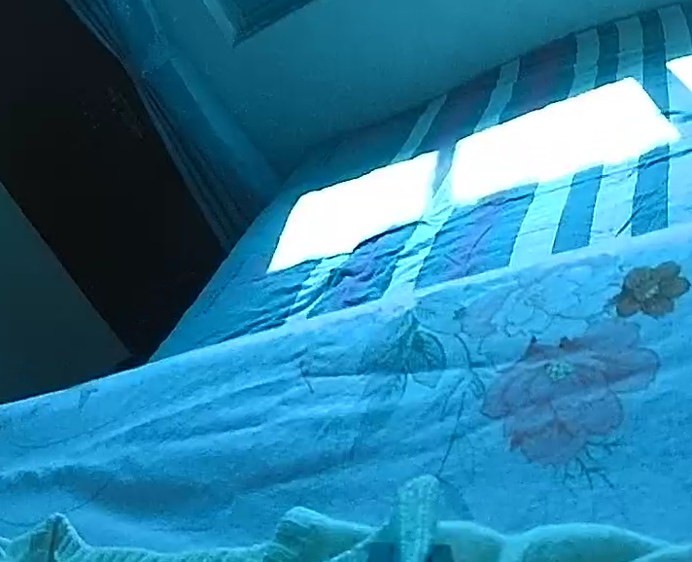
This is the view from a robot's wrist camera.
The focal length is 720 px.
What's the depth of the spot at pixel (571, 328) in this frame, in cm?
Maybe 23.7 cm.
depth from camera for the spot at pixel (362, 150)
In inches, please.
The camera is 66.1 in from the spot at pixel (362, 150).
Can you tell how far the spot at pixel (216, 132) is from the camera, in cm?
Its depth is about 191.4 cm.
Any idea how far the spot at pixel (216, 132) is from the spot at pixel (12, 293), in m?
Approximately 1.141 m.
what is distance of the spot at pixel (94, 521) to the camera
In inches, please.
Around 12.1 in.
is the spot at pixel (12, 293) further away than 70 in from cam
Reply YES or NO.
YES
